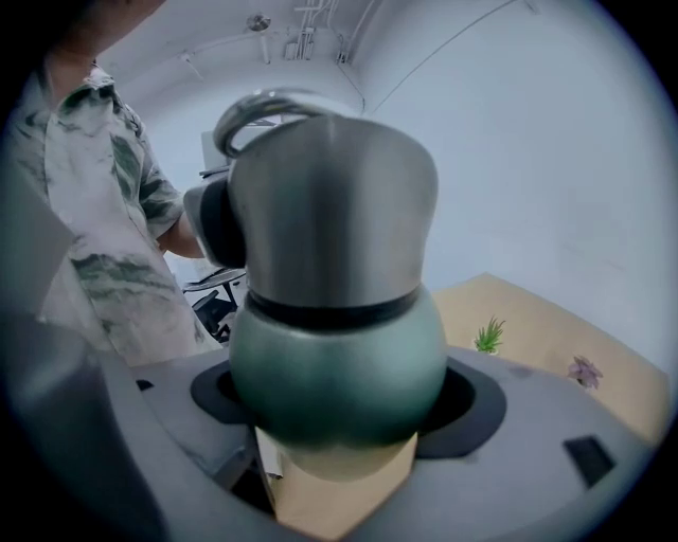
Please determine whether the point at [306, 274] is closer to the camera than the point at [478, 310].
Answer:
yes
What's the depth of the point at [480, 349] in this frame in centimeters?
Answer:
27.3
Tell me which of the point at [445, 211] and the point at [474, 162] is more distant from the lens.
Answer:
point at [445, 211]
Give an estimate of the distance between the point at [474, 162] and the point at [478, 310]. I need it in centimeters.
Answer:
75.6
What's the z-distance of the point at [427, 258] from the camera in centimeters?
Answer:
116.3
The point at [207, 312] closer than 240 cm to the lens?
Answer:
yes
